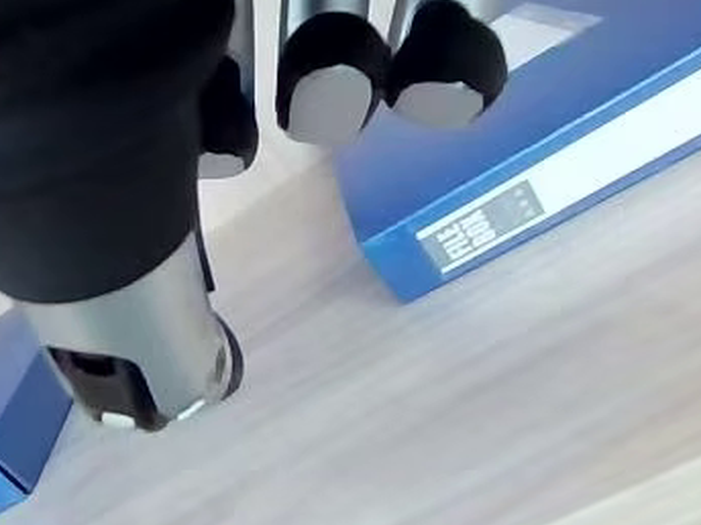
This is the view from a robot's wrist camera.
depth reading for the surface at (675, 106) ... 8.8 inches
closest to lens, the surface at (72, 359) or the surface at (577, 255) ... the surface at (72, 359)
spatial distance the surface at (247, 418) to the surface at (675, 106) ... 7.3 inches
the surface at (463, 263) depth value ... 9.6 inches
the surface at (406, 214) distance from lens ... 9.3 inches
